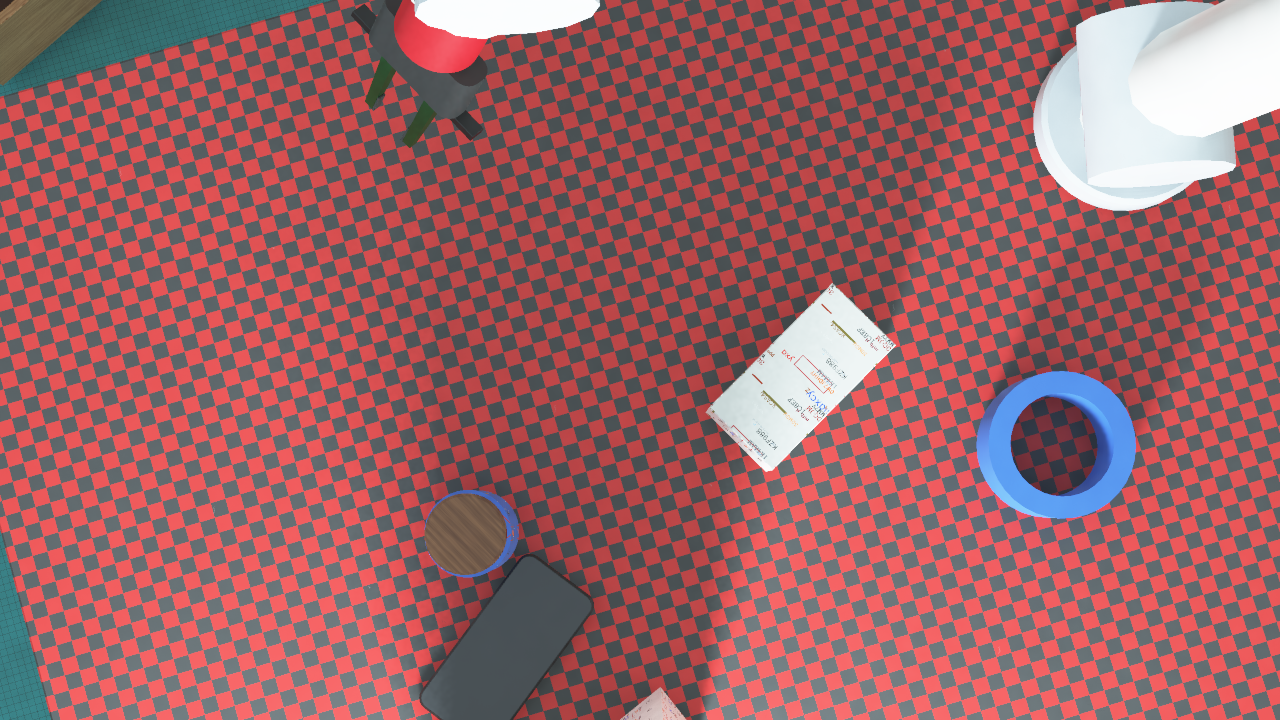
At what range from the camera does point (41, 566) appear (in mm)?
1356

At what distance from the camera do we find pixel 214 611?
135.3 cm

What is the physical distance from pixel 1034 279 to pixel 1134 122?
0.557 ft

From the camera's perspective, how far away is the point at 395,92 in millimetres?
1383

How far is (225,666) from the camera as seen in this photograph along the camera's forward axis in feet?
4.43

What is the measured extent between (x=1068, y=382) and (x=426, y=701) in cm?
53.3

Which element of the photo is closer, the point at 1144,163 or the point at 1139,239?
the point at 1144,163

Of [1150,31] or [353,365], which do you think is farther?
[353,365]

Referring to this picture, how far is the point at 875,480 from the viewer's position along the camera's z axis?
1.36m

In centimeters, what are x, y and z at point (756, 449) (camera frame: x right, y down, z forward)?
(8.4, 6.4, 128.6)

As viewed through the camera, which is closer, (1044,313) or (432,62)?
(432,62)

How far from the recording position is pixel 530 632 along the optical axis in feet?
4.41

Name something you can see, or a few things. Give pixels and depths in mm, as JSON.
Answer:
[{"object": "phone", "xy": [508, 645], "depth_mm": 1342}, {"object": "jar", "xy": [471, 532], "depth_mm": 1252}]

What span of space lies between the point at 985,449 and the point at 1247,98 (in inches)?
12.80

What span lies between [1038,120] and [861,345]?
0.23m

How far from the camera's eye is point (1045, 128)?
1346mm

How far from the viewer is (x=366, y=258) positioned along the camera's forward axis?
1.37 meters

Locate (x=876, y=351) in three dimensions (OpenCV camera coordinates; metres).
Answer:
(0.171, -0.006, 1.291)
